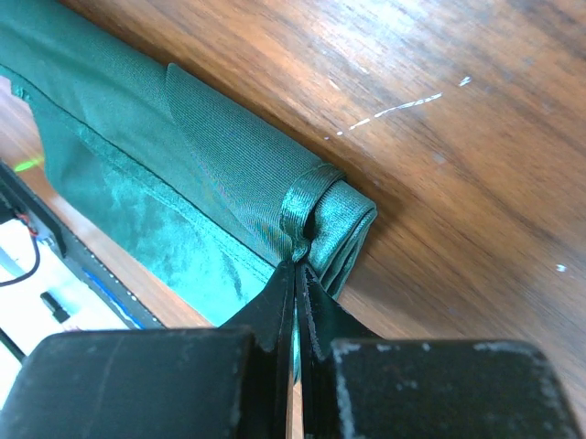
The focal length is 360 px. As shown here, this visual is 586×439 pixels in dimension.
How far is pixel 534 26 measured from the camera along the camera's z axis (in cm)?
6.7

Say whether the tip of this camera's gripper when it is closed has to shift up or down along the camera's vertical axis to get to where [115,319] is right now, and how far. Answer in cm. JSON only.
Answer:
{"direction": "down", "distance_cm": 10.9}

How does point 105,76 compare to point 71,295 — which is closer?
point 105,76

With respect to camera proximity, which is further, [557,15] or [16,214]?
[16,214]

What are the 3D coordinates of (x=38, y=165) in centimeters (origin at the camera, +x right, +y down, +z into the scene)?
(-23.4, -5.4, 31.9)

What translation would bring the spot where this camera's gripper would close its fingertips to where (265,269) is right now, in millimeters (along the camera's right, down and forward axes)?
(-14, 1, 8)

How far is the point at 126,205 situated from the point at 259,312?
150 millimetres

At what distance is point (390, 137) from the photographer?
0.098 metres

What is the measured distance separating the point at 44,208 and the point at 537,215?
0.465 meters

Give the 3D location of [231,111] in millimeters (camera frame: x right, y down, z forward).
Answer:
(-23, -38, 120)

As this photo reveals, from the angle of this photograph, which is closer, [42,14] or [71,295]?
[42,14]

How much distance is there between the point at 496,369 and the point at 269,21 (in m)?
0.101

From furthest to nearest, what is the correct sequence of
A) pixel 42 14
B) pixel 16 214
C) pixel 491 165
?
1. pixel 16 214
2. pixel 42 14
3. pixel 491 165

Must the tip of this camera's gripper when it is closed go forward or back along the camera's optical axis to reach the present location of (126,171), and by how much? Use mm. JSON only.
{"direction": "forward", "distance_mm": 33}

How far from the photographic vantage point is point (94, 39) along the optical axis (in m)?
0.142

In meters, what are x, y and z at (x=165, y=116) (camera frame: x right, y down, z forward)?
(-0.052, -0.042, 0.139)

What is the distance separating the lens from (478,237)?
9.8 centimetres

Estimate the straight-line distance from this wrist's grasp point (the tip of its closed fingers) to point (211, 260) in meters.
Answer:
0.054

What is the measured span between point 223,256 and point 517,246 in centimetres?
12.4

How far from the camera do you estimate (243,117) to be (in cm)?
11.9

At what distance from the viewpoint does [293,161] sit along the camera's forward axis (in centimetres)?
11.3

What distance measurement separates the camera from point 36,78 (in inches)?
7.30

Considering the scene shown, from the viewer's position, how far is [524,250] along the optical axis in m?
0.092

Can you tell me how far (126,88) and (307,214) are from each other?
9.3cm

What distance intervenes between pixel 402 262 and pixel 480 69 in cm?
6.4

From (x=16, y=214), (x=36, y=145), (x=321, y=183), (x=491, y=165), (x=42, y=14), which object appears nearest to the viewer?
(x=491, y=165)

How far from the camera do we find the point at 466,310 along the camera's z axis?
0.115m
